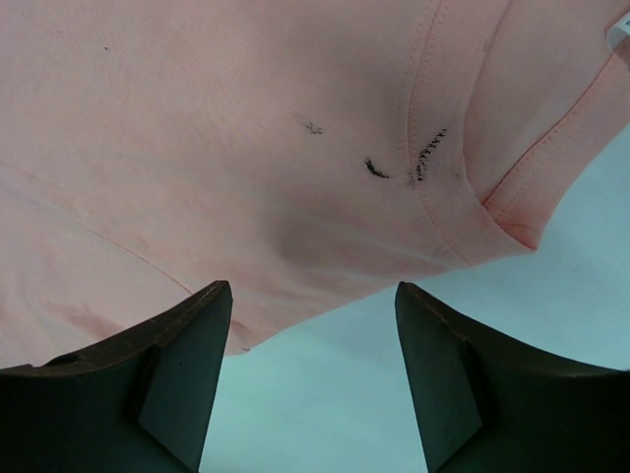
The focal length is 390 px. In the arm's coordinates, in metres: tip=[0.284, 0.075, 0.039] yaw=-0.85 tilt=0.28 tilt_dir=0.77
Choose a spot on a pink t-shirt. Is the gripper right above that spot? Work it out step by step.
Pink t-shirt: at (295, 147)
Spot straight below the gripper: (313, 240)
Offset right in the image ≈ -0.006 m
Offset up in the image ≈ 0.044 m
Image right, in the arm's axes = (cos(yaw), sin(yaw)) = (cos(-0.85), sin(-0.85)) = (0.660, -0.751)
Image up, in the arm's axes = (-sin(yaw), cos(yaw)) = (0.751, 0.660)
Move = offset right · image right + offset up · image up = -0.006 · (0.660, -0.751) + 0.044 · (0.751, 0.660) = (0.029, 0.034) m
Goal = tip + move = (0.284, 0.075) + (0.029, 0.034) = (0.313, 0.109) m
Length of the move = √(0.029² + 0.034²) = 0.045 m
Lined up (within 0.02 m)? 0.045 ≥ 0.02, so no
